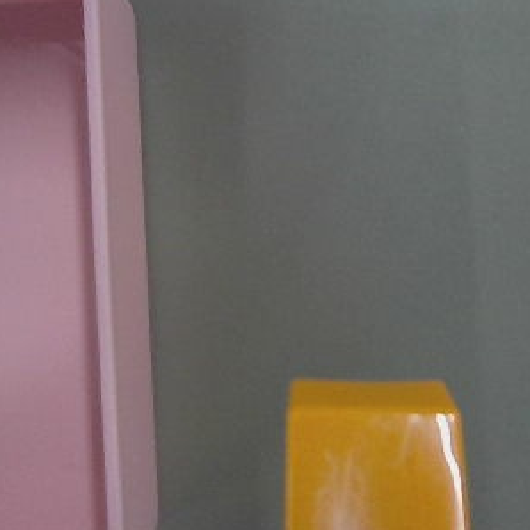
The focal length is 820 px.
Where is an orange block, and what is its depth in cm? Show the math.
Pixel: (377, 523)
Endpoints: (287, 494), (465, 494)
Apparent size = 465 - 287 = 178 px
True size ≈ 3.0 cm
Depth = focal length · true size / apparent size = 820 · 3.0 / 178 = 13.8 cm
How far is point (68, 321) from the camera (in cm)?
33.6
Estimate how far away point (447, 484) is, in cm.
13.9
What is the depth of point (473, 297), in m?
0.337
